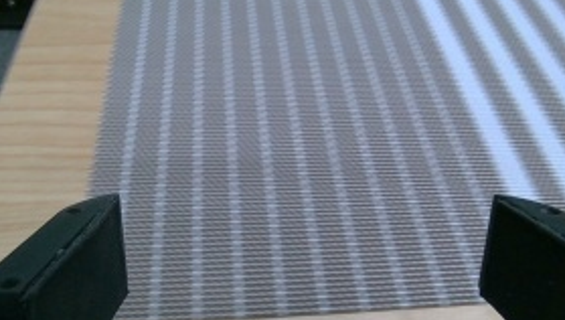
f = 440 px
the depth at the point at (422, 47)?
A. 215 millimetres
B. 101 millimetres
A.
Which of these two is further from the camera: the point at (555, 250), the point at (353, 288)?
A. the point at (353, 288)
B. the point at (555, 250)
A.
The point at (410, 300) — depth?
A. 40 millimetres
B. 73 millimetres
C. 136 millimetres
C.
